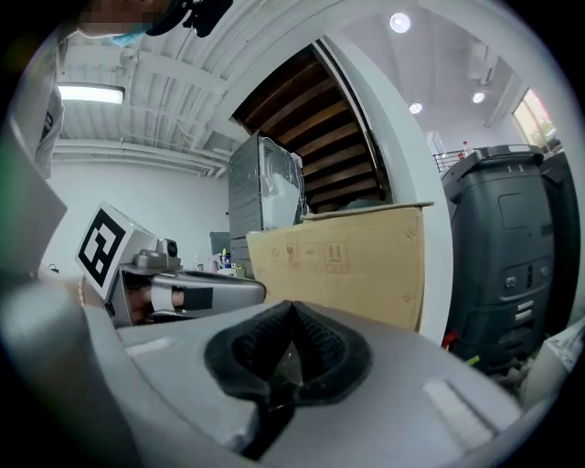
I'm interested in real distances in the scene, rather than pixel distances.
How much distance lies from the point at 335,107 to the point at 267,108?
78.2cm

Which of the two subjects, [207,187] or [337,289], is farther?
[207,187]

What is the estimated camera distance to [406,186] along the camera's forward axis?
0.470 meters

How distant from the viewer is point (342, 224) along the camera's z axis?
0.261m

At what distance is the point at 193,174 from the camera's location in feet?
6.910

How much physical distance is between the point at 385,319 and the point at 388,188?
2.272 metres

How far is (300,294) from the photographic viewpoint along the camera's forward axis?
1.177 feet

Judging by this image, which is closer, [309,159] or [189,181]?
[309,159]

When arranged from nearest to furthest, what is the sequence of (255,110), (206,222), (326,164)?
(255,110) → (326,164) → (206,222)

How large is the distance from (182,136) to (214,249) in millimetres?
1930

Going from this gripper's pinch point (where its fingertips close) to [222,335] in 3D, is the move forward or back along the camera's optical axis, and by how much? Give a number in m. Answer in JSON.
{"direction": "back", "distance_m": 0.056}

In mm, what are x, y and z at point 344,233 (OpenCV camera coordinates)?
(100, 3, 262)

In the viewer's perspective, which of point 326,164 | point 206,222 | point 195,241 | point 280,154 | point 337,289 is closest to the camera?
point 337,289

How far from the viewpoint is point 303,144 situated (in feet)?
5.519

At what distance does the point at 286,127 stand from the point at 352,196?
1.444m

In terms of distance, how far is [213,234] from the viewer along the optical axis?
2.114 meters

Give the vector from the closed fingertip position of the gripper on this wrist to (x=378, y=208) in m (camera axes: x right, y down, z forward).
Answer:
(0.155, -0.093, 0.109)

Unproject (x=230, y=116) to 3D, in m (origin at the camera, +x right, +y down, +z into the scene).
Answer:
(-0.761, -1.409, 1.301)

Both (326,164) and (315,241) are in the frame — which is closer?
(315,241)

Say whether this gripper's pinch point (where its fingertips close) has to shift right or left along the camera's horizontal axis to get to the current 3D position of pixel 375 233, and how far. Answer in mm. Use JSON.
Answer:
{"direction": "right", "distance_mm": 154}

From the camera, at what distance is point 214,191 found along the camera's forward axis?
2.396 metres

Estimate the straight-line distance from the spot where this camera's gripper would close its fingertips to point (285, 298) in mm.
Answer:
333

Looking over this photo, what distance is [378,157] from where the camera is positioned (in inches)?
70.97

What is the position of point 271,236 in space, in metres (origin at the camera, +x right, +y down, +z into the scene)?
(-0.066, 0.013, 0.406)

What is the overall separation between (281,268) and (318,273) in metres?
0.121

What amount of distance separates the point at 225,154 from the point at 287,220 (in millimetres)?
1807

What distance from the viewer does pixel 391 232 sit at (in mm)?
209
